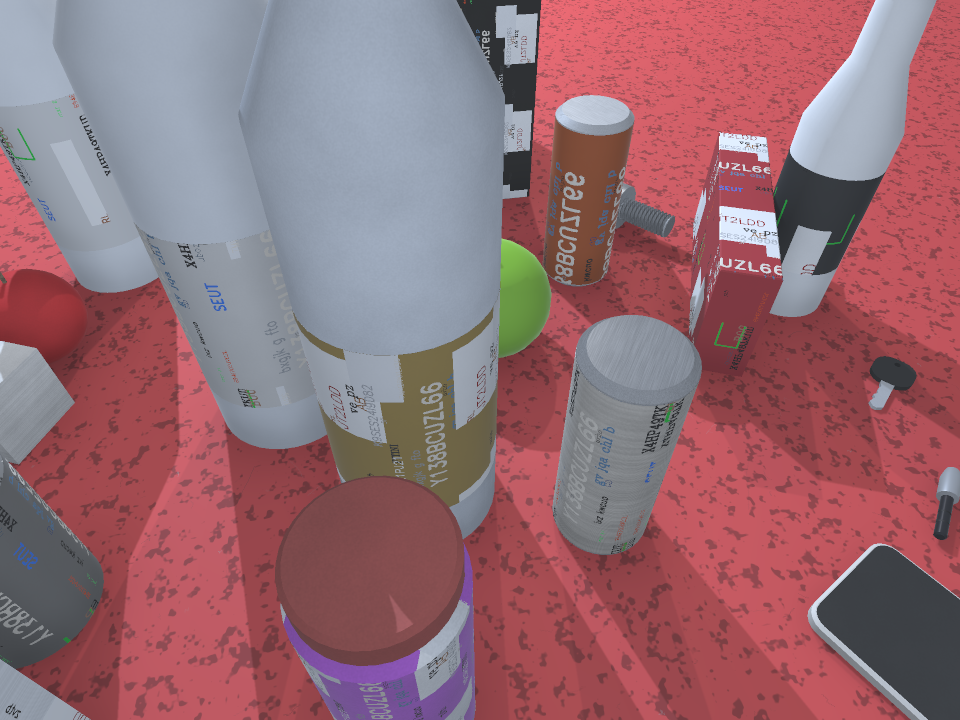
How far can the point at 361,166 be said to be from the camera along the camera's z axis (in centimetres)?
18.4

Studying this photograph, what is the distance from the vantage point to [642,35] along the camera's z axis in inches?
34.99

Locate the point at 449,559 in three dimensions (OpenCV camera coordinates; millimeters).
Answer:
(-9, 58, 186)

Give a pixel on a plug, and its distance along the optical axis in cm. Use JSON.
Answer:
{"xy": [946, 500], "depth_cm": 36.4}

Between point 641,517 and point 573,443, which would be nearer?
point 573,443

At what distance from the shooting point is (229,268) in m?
0.300

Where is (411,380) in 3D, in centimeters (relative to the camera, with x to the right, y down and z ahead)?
(-2.7, 0.8, 25.1)

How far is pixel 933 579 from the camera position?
33.2 centimetres

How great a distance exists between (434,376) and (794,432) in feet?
0.889

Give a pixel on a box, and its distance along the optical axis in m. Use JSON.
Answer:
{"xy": [734, 255], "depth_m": 0.396}

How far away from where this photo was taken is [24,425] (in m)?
0.391

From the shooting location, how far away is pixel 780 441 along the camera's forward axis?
0.404m

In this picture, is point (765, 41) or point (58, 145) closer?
point (58, 145)

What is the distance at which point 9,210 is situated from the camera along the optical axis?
0.587 m

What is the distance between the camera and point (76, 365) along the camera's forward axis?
45.0 cm

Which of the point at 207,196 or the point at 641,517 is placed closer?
the point at 207,196

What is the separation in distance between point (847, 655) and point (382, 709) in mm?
236

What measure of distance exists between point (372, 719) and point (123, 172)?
23.5 centimetres

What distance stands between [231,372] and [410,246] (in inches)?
7.43
